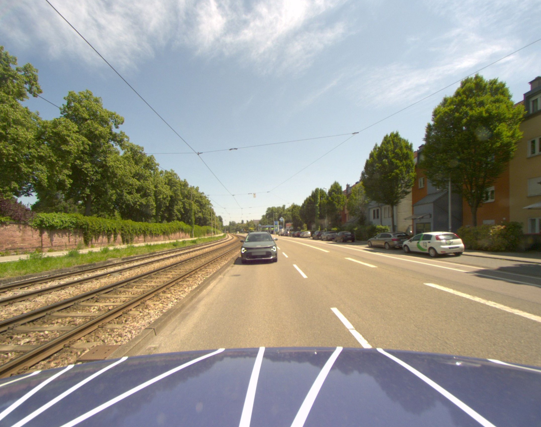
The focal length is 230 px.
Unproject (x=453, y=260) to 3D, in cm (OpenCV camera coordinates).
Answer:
(1041, 274, 1324)

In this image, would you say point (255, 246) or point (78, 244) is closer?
point (255, 246)

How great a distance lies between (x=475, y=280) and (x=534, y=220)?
14053mm

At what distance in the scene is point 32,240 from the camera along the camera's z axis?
48.1 ft

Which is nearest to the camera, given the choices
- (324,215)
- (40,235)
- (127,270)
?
(127,270)

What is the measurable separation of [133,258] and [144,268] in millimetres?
3688

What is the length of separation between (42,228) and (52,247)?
1736mm

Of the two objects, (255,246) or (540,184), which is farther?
(540,184)

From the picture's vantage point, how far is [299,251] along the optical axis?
17555 millimetres

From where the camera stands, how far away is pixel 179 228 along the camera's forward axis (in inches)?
1711

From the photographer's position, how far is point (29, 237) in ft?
47.4

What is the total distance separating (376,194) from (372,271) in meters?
21.3

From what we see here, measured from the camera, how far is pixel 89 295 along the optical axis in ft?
20.0

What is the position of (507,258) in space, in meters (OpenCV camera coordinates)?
(12.47, 2.45, 12.38)

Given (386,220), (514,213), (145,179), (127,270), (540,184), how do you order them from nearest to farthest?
(127,270), (540,184), (514,213), (386,220), (145,179)

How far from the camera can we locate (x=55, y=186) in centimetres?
1698

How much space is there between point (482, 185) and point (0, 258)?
104 ft

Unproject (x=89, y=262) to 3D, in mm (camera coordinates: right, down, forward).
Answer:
(-8836, 2388, 10660)

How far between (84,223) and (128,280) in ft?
50.6

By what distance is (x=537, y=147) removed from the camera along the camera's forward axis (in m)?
16.4

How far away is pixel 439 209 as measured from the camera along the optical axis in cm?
2195

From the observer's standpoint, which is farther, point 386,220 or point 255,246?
point 386,220

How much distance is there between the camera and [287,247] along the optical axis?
22.3m
